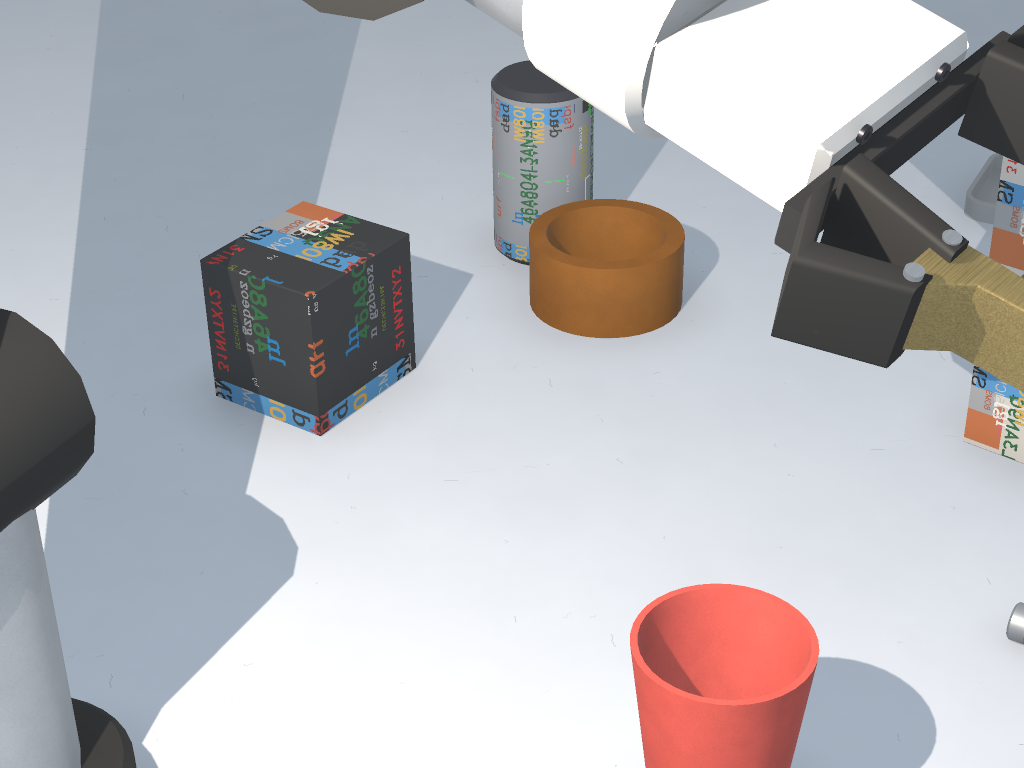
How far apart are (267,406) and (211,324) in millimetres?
57

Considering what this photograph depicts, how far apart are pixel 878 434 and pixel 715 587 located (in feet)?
0.99

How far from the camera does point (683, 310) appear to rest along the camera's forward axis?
1135mm

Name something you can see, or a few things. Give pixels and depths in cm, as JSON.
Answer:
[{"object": "box", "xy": [310, 315], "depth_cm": 97.5}]

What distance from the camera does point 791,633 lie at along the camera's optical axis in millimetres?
730

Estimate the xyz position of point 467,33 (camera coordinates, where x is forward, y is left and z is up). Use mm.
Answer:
(1558, 39, 304)

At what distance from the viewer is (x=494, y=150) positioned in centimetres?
116.5

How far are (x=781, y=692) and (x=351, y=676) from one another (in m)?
0.24

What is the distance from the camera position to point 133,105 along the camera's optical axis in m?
1.43

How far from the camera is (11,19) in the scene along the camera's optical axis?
160.4cm

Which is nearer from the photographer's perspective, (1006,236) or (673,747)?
(673,747)

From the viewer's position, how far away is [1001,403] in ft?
3.20

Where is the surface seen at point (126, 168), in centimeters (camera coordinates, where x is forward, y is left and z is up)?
(133.0, 28.5, 15.9)

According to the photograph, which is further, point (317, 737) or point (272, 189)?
point (272, 189)

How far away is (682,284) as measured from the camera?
113.3 cm

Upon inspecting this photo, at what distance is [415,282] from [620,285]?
0.15 metres

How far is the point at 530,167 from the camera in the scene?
114.8 cm

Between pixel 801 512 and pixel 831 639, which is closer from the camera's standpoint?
pixel 831 639
